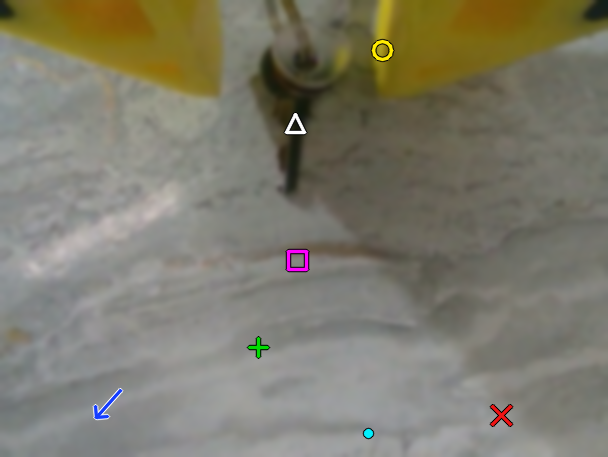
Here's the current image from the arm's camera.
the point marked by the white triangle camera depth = 0.091 m
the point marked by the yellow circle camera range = 0.090 m
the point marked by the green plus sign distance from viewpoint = 0.082 m
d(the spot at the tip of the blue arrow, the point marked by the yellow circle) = 0.078 m
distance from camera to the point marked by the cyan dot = 0.076 m
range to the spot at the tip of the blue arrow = 0.082 m
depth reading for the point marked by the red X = 0.074 m
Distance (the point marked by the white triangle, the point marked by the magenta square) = 0.024 m
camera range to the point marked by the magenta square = 0.086 m
